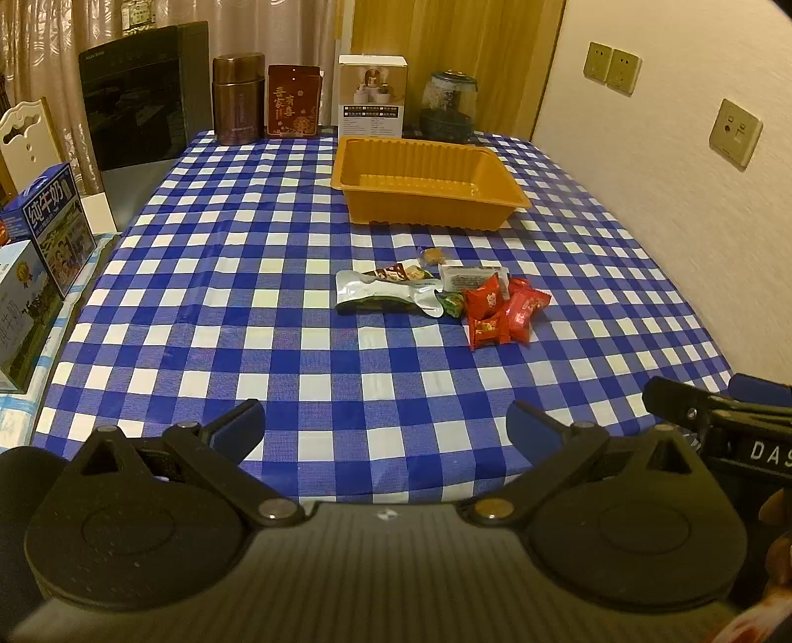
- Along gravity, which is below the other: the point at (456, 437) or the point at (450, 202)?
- The point at (456, 437).
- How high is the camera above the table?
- 0.275 m.
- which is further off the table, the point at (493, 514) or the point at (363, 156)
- The point at (493, 514).
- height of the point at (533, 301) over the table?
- 0.033 m.
